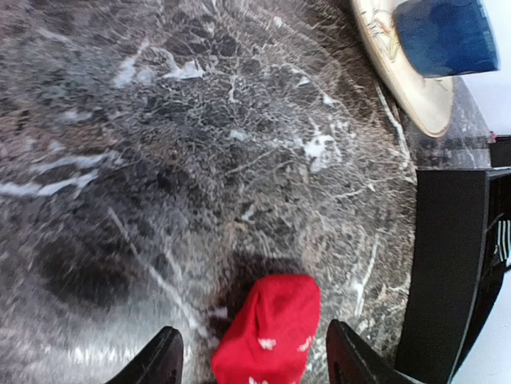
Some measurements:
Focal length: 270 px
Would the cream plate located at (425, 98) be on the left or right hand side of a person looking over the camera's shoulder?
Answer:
right
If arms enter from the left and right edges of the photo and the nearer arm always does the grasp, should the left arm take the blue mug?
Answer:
no
